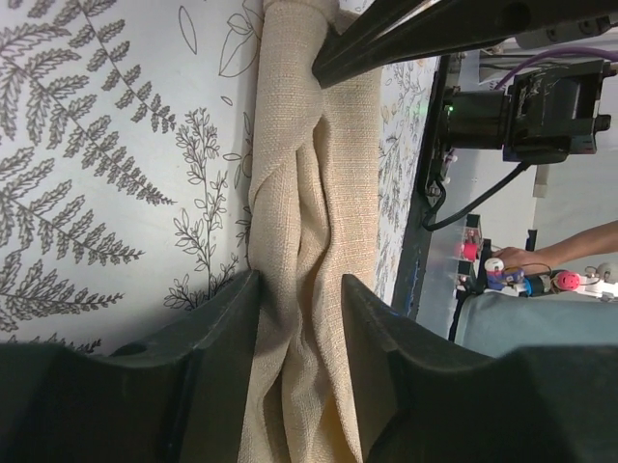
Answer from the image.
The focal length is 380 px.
Q1. How far must the arm move sideways so the gripper is aligned with the cloth near [314, 182]? (Unit: cm)
A1. Right: 0.6cm.

Q2. Along the gripper's pointing direction, would the cloth near [314, 182] lie beyond a 6.5cm advance?
A. No B. Yes
A2. A

